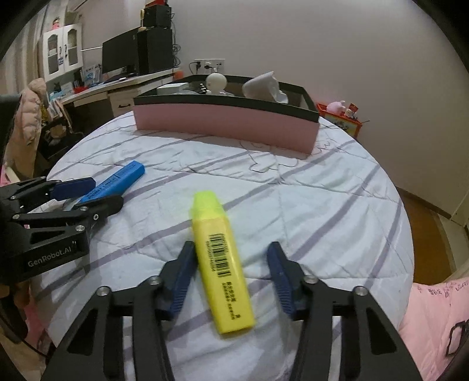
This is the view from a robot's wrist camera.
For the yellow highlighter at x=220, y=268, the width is 0.024 metres.
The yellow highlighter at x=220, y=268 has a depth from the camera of 0.098 metres.
